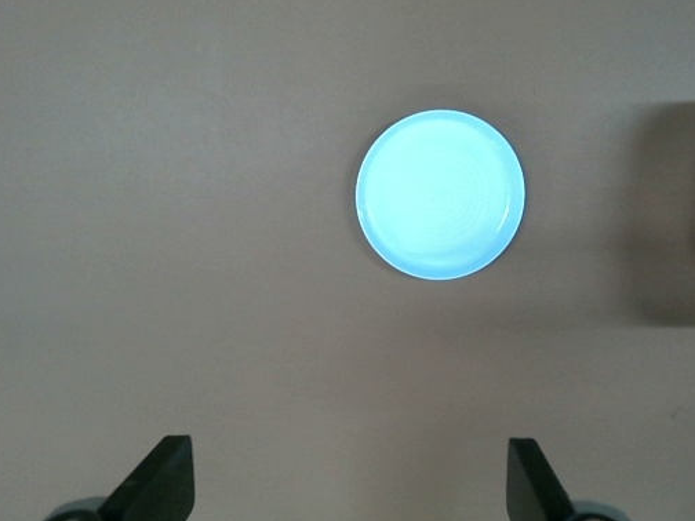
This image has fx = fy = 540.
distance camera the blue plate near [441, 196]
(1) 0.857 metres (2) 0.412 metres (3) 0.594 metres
3
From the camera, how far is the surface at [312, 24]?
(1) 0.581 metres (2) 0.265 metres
1
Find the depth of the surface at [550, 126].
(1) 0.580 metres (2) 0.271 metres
1
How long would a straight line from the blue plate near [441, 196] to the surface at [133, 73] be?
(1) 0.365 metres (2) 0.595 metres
1
